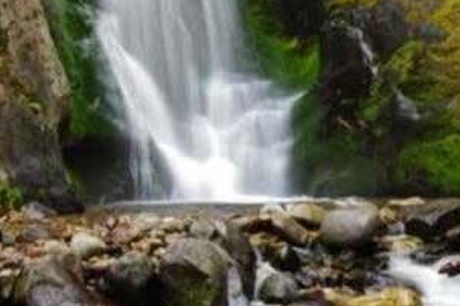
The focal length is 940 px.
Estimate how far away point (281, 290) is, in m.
8.195
